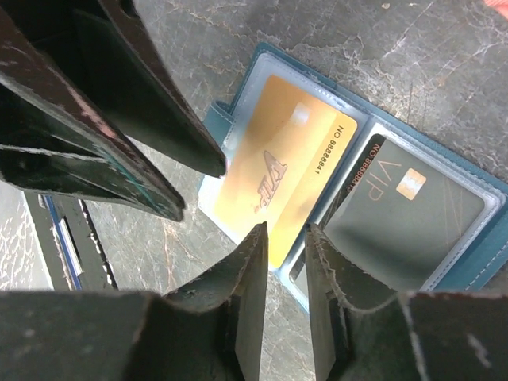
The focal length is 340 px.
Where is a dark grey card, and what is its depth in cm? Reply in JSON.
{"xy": [404, 217], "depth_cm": 14.5}
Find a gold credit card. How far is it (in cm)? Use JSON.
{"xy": [299, 132], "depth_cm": 16.5}
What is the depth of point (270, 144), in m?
0.176
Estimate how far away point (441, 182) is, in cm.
13.7
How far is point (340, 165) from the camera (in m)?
0.159
